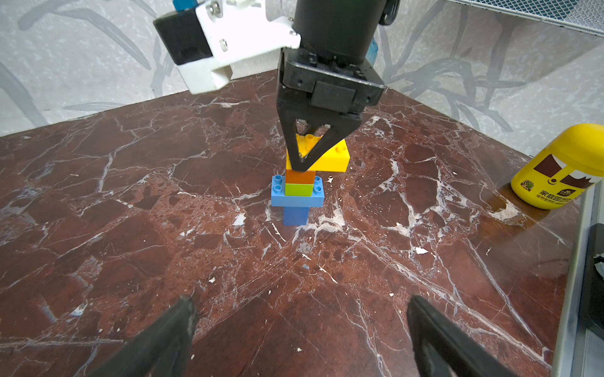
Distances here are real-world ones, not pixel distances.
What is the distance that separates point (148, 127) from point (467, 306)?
0.56 meters

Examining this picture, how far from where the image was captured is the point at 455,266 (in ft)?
0.91

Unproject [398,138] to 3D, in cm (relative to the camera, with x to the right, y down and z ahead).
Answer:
(21.0, -9.9, 45.6)

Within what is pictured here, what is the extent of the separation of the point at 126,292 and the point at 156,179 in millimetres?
158

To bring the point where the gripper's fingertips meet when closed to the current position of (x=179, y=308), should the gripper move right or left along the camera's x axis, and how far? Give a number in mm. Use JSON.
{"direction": "left", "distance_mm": 49}

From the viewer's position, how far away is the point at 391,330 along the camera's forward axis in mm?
222

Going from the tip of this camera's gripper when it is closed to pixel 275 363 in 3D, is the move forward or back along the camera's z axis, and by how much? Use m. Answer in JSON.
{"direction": "forward", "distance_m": 0.101}

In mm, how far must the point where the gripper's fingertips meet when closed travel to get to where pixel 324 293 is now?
160

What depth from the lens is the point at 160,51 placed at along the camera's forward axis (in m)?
0.46

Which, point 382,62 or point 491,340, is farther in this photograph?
point 382,62

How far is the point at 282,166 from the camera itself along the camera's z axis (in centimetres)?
36.6

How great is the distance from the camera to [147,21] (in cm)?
42.1

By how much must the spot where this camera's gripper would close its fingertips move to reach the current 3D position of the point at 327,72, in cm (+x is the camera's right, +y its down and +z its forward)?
(1.5, -11.4, 2.9)

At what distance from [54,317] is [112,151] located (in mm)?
241

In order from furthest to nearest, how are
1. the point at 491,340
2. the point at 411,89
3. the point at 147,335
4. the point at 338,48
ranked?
the point at 411,89 > the point at 491,340 > the point at 338,48 > the point at 147,335

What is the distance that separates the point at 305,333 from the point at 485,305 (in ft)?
0.71

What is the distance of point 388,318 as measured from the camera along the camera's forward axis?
0.23m

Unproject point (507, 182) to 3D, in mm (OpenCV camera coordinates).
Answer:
(388, -9, 396)

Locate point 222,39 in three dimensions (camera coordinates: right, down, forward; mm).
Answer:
(-53, -93, 143)

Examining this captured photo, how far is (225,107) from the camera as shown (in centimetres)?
46.8

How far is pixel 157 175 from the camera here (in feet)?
1.07

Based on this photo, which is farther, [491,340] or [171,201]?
[171,201]

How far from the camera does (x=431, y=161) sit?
0.41m

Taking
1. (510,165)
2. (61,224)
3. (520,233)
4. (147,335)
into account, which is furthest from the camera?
(510,165)

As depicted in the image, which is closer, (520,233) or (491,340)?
(491,340)

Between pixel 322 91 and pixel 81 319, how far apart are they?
0.29m

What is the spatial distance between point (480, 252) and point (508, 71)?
45.7cm
